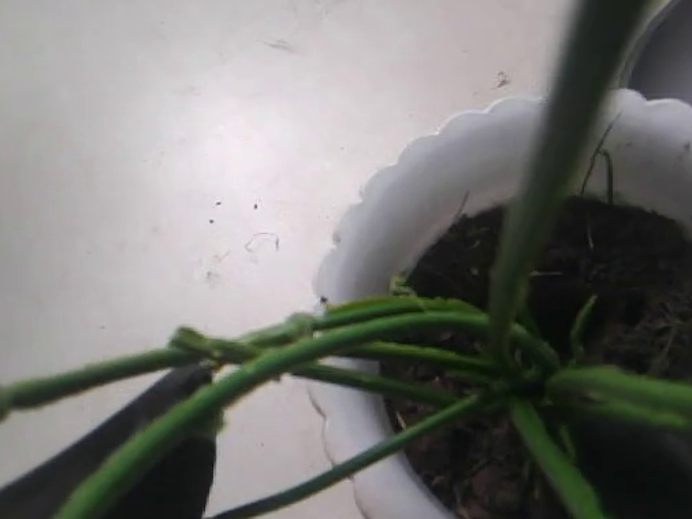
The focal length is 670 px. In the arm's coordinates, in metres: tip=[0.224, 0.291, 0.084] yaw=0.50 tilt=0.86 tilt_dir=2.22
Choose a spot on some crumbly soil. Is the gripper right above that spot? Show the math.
Crumbly soil: pixel (669, 318)
Going straight down, the gripper lands at: (449, 489)
Error right in the picture ≈ 0.059 m
Error up in the picture ≈ 0.033 m
Picture right, in the arm's axes = (cos(yaw), sin(yaw)) = (cos(0.50), sin(0.50)) = (0.878, 0.479)
Picture up, in the arm's axes = (-sin(yaw), cos(yaw)) = (-0.479, 0.878)
Move = error right × picture right + error up × picture up = 0.059 × (0.878, 0.479) + 0.033 × (-0.479, 0.878) = (0.036, 0.057) m
Target = tip + move = (0.224, 0.291) + (0.036, 0.057) = (0.260, 0.348) m
Distance to move = √(0.036² + 0.057²) = 0.067 m
Lined up (within 0.02 m)? 0.067 ≥ 0.02, so no
